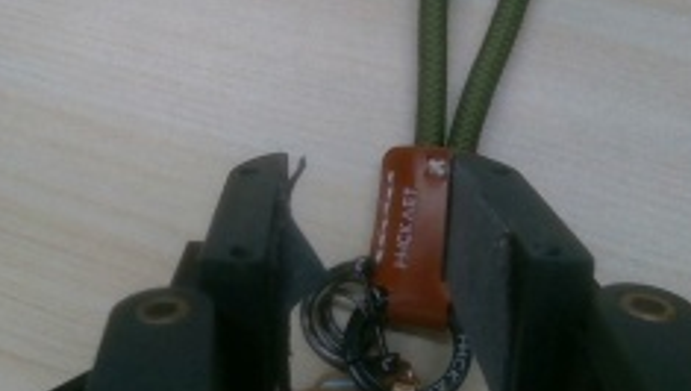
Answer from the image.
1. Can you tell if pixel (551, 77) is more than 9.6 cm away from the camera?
yes
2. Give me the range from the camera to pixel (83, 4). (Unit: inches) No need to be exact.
About 7 in.
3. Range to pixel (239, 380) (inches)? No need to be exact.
It's 3 in away.
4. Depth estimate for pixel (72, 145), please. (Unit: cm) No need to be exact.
I'd say 17 cm.
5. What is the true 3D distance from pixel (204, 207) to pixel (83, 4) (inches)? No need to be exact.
Somewhere around 3 in.
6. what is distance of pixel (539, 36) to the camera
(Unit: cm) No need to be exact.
16 cm from the camera.
